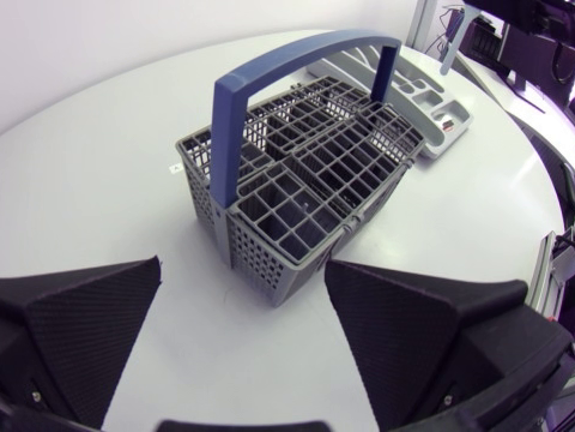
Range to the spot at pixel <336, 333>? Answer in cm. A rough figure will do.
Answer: around 26 cm
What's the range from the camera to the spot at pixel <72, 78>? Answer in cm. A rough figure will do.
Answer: around 41 cm
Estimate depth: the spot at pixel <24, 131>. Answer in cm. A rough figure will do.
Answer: around 35 cm
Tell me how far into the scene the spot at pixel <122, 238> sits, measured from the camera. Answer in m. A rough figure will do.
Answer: around 0.28 m
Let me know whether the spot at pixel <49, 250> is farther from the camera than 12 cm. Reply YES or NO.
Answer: YES
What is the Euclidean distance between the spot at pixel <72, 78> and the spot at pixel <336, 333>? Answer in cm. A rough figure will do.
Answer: around 69 cm
